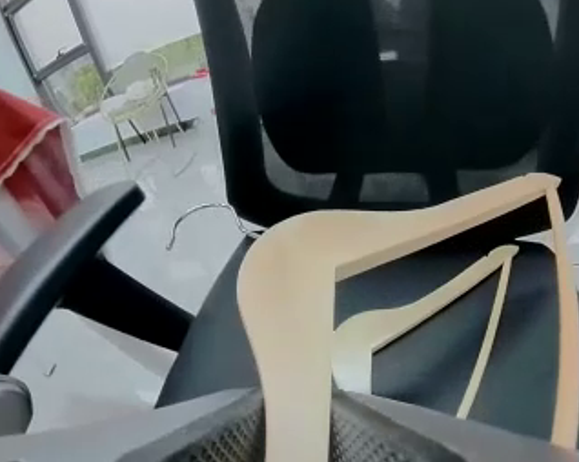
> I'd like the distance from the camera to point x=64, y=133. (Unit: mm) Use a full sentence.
The distance between the lens and point x=64, y=133 is 294 mm.
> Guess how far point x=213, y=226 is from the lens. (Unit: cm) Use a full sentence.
From the lens, point x=213, y=226 is about 136 cm away.
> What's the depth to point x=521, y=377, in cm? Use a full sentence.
Measured from the camera, point x=521, y=377 is 20 cm away.
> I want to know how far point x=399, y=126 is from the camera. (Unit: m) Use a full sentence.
From the lens, point x=399, y=126 is about 0.30 m away.
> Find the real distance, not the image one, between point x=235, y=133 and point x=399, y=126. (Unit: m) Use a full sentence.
Measured point to point, point x=235, y=133 and point x=399, y=126 are 0.20 m apart.
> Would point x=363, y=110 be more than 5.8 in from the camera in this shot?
yes
